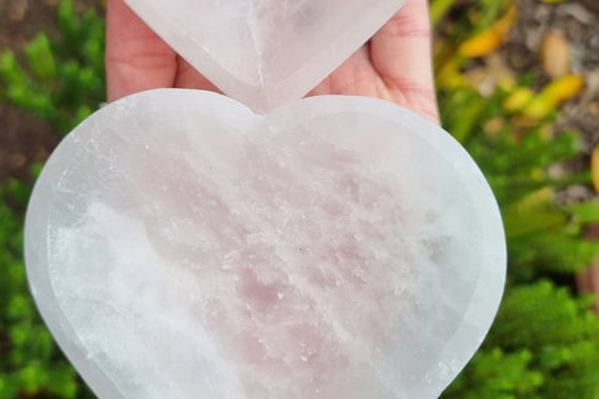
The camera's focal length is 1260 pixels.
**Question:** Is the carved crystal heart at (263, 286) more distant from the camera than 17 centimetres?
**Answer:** yes

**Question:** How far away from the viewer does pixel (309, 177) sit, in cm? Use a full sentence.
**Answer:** Pixel (309, 177) lies at roughly 32.6 centimetres from the camera.

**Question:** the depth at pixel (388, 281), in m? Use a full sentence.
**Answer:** In camera coordinates, pixel (388, 281) has a depth of 0.319 metres.

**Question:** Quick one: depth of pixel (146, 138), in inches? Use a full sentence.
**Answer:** In this image, the depth of pixel (146, 138) is roughly 12.8 inches.

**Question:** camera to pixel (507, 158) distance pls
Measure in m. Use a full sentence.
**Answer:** Along the camera's viewing axis, pixel (507, 158) is 0.403 metres out.

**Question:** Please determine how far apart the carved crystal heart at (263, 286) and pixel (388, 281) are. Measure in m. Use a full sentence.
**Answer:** Going straight from the carved crystal heart at (263, 286) to pixel (388, 281) covers 0.032 metres.

